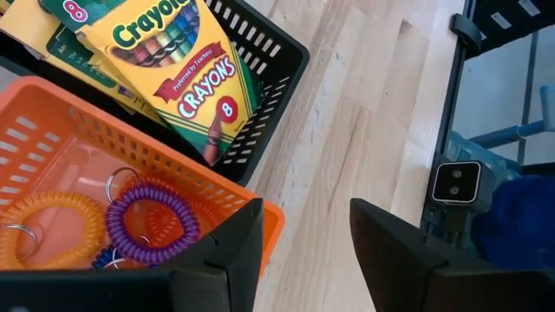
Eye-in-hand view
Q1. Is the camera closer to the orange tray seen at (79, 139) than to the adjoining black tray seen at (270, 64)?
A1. Yes.

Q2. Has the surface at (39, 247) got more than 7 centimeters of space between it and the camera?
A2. Yes.

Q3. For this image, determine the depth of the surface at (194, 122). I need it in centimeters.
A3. 16.8 centimeters.

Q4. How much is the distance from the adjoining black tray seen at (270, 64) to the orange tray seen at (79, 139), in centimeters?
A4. 14.0 centimeters.

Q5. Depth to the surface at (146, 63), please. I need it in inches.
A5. 5.8 inches.

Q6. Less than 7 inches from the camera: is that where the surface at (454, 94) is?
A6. No.

